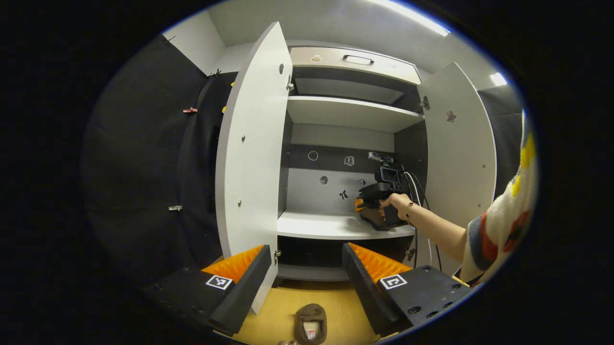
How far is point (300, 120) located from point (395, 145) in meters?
0.479

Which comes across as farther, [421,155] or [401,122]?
[401,122]

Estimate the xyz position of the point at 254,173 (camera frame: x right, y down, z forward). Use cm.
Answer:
(-9.2, -0.5, 25.9)

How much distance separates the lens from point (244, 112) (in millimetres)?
191

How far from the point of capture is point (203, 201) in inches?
32.96

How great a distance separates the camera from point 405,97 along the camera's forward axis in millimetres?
502

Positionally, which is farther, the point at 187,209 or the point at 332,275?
the point at 187,209

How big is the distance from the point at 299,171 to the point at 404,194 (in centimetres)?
46.8

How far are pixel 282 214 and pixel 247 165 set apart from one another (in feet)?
1.404

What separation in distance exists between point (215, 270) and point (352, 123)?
2.283ft

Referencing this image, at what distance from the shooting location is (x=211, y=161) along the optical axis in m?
0.854

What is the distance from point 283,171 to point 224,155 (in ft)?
1.388

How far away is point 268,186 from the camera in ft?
1.139

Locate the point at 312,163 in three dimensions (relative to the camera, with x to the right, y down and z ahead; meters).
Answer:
(0.028, -0.065, 0.707)

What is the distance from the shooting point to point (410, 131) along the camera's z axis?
1.647 ft

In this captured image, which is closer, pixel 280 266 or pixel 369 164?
pixel 280 266

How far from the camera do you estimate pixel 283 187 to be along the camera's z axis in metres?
0.612

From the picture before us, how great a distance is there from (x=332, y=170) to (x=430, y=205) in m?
0.459

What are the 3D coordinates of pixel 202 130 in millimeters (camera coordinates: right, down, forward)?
(-699, -350, 813)

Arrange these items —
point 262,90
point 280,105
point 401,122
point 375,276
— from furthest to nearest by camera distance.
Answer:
point 401,122
point 280,105
point 262,90
point 375,276

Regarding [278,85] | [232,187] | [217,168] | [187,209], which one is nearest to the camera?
[217,168]

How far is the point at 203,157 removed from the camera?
2.717ft

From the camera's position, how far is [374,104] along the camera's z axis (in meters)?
0.417
